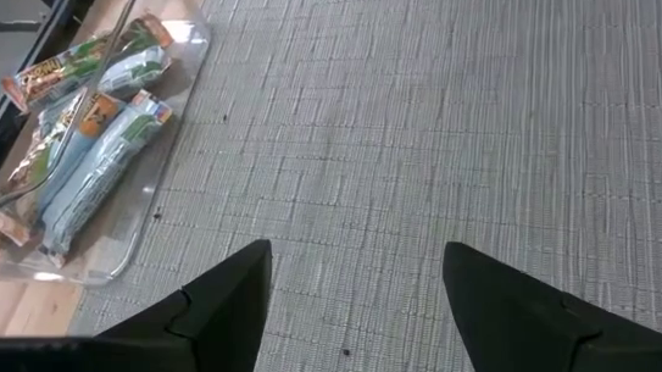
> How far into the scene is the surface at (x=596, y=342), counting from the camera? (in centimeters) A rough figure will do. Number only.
6
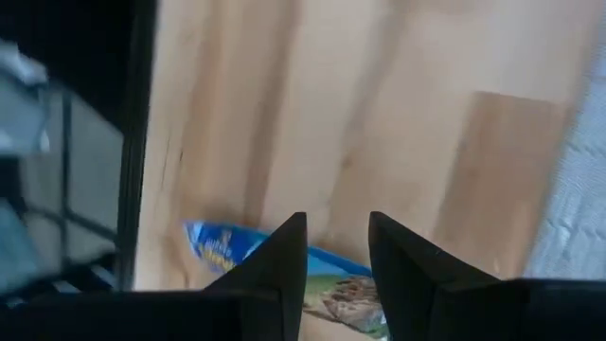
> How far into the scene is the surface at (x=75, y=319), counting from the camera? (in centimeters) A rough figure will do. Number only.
4
